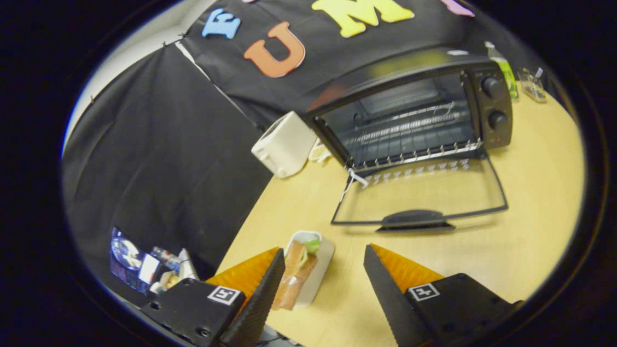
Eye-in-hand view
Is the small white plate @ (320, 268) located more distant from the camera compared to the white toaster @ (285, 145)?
No
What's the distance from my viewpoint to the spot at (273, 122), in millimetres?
907
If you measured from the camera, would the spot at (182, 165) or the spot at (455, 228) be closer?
spot at (455, 228)
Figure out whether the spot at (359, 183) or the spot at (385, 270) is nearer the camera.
spot at (385, 270)
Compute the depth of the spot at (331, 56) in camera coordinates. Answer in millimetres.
567
